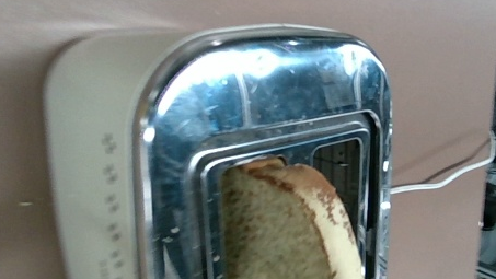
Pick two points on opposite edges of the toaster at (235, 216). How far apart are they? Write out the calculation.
Physical size ≈ 22.4 cm
Opposite edges: (56, 220), (388, 213)
Size in pixels = √((388 − 56)² + (220 − 213)²) = 332 px
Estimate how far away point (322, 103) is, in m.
0.202
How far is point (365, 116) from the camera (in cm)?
22.8
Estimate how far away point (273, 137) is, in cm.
18.6
